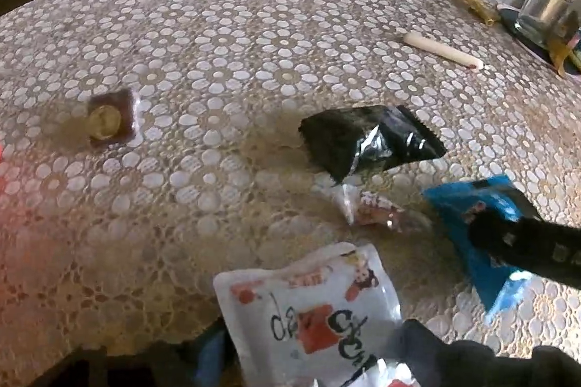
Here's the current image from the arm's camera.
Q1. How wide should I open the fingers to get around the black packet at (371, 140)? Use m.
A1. roughly 0.040 meters

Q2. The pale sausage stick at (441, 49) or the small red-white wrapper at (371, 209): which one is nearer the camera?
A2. That would be the small red-white wrapper.

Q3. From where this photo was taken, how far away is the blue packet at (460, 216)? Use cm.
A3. I'd estimate 19.1 centimeters.

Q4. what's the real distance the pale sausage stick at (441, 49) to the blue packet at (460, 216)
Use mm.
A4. The distance is about 200 millimeters.

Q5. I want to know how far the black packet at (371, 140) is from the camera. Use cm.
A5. I'd estimate 19.8 centimeters.

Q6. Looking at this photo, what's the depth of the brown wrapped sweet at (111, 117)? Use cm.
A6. Roughly 18.1 centimeters from the viewpoint.

